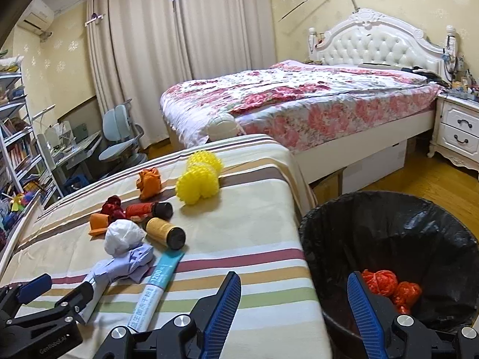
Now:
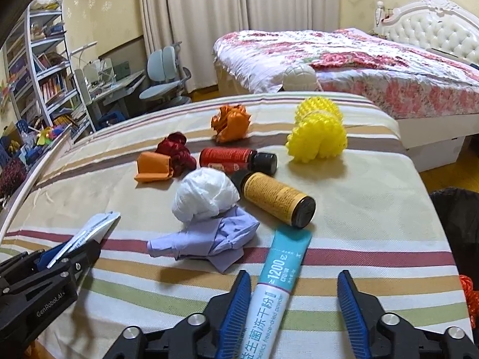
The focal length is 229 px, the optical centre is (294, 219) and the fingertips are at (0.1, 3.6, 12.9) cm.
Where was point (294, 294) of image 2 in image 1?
[168, 291]
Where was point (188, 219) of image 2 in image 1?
[112, 253]
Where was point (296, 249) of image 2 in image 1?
[171, 262]
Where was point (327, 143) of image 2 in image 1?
[203, 187]
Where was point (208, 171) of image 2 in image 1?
[121, 221]
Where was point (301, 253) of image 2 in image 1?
[173, 265]
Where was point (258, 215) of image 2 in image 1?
[154, 244]
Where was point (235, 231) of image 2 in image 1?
[138, 255]
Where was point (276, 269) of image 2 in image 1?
[156, 275]
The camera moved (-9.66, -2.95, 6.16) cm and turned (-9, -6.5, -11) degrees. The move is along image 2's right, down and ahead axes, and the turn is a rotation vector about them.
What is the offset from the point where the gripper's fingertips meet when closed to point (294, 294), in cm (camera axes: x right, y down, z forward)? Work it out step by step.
Match in image 1: (168, 291)
Lens distortion: too large to triangulate
Estimated depth: about 12.7 cm
Right of the camera = (x - centre x) * depth / focal length = (294 - 294) * 12.7 / 229 = 0.0 cm
Down from the camera = (y - centre y) * depth / focal length = (294 - 219) * 12.7 / 229 = 4.2 cm
From the fingertips = (right, down, depth) - fingertips = (0.0, 4.2, 12.7) - (0.1, 3.6, 12.9) = (-0.1, 0.6, -0.2) cm
Between the fingers? yes
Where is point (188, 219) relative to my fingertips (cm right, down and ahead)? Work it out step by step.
Match in image 1: (112, 253)
Lens distortion: too large to triangulate
Estimated depth: about 13.3 cm
Right of the camera: about -6.7 cm
Down from the camera: about 0.0 cm
From the fingertips = (right, down, depth) - fingertips = (-6.7, 0.0, 13.3) - (0.1, 3.6, 12.9) = (-6.8, -3.6, 0.4) cm
Between the fingers? no
